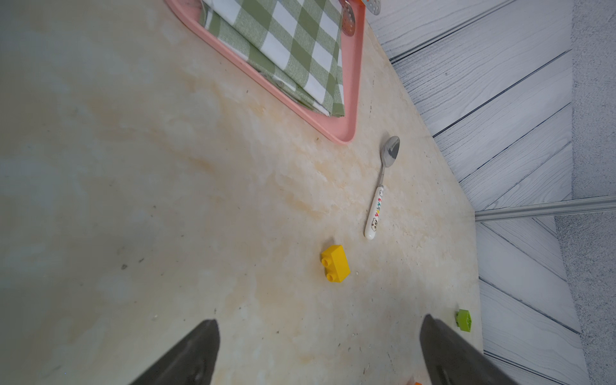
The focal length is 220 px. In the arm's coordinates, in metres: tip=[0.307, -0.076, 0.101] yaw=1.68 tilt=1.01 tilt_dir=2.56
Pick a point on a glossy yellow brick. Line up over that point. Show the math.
Glossy yellow brick: pixel (335, 262)
Spot straight below the gripper: (226, 300)
Gap right in the picture ≈ 0.104 m
Gap up in the picture ≈ 0.024 m
Picture right, in the arm's axes = (cos(yaw), sin(yaw)) = (cos(1.68), sin(1.68)) = (-0.109, 0.994)
Picture up, in the arm's axes = (-sin(yaw), cos(yaw)) = (-0.994, -0.109)
Move = gap right * picture right + gap up * picture up = 0.104 * (-0.109, 0.994) + 0.024 * (-0.994, -0.109) = (-0.035, 0.101) m
Target = tip + move = (0.307, -0.076) + (-0.035, 0.101) = (0.272, 0.025) m
Distance to move = sqrt((-0.035)^2 + 0.101^2) = 0.107 m
Lined up already (within 0.02 m)? 0.107 >= 0.02, so no
